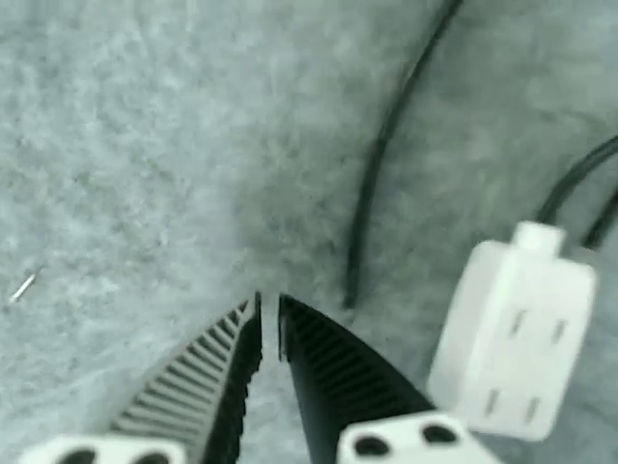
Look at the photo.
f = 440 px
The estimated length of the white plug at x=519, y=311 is 2.2 in.
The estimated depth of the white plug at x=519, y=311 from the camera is 4.4 in.
